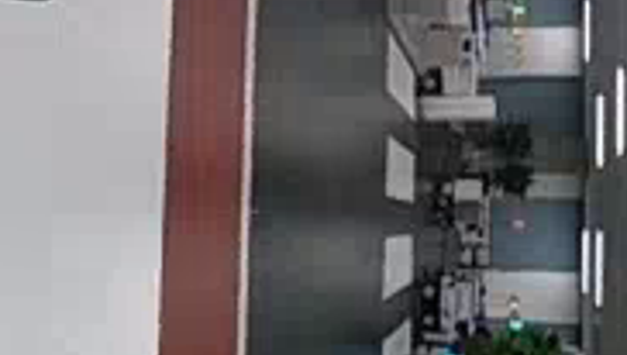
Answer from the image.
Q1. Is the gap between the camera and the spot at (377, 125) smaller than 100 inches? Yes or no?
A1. no

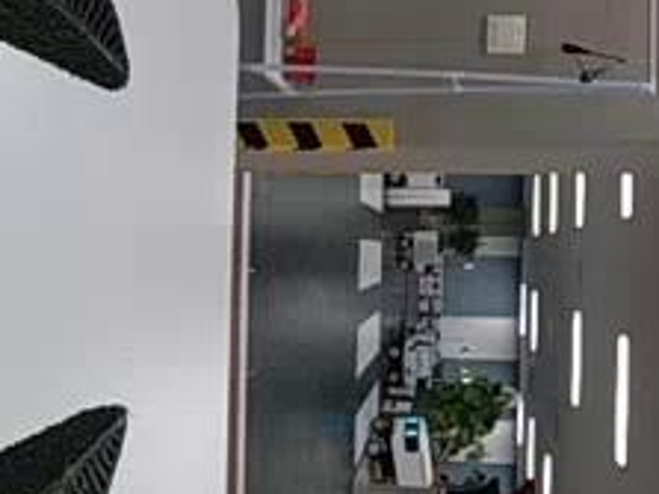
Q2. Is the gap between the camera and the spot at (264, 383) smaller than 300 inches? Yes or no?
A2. yes

